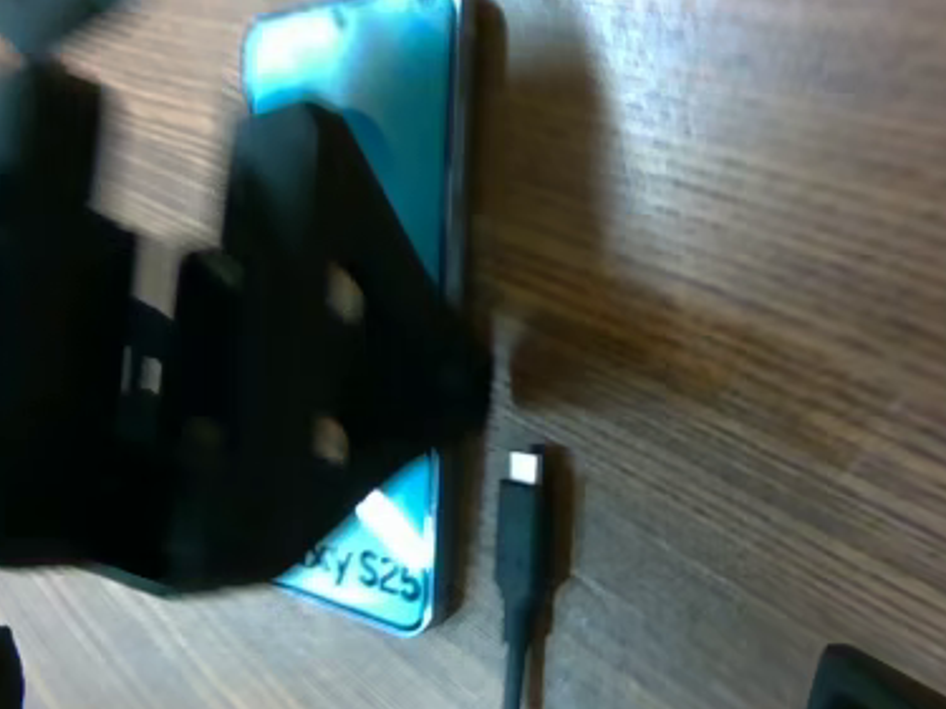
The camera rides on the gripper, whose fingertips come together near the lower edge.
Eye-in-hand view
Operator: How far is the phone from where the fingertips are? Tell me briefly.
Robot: I'd put it at 0.144 m.
